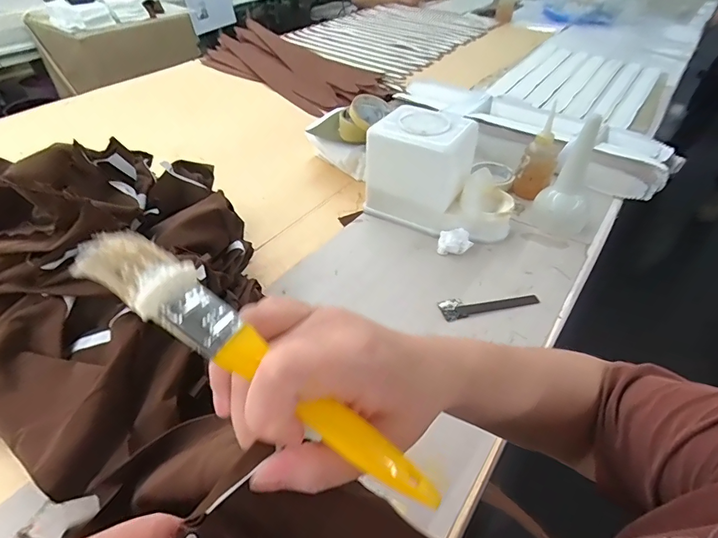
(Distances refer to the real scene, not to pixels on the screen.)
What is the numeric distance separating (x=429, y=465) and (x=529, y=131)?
2.399 feet

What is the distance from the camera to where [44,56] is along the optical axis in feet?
5.69

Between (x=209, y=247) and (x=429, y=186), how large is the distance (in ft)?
1.16

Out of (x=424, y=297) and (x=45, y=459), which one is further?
(x=424, y=297)

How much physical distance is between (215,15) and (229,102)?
1.74 m

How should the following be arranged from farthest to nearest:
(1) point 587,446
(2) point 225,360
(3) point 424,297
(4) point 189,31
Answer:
1. (4) point 189,31
2. (3) point 424,297
3. (1) point 587,446
4. (2) point 225,360

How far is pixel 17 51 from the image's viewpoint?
176.7cm

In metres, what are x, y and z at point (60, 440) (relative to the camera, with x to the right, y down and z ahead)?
(-0.258, 0.148, 0.364)

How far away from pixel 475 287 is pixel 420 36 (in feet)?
4.36

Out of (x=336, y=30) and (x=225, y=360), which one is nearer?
(x=225, y=360)

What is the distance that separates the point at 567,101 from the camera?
1.31 meters

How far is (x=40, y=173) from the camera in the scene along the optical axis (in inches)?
17.74

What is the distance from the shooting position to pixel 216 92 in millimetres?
972

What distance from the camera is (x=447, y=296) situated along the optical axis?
61.2 centimetres

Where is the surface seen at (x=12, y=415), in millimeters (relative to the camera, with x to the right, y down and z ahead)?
(-337, 143, 411)

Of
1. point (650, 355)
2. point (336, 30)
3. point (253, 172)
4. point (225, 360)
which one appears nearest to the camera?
point (225, 360)

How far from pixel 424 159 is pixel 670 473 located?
50.4 cm

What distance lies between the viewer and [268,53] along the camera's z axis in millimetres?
1263

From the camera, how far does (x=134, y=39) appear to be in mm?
1947

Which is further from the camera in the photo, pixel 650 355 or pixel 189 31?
pixel 650 355

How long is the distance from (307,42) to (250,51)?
30.8 cm

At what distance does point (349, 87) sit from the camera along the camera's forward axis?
110.0 cm

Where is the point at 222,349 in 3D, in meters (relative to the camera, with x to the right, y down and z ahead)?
(-0.053, 0.031, 0.165)
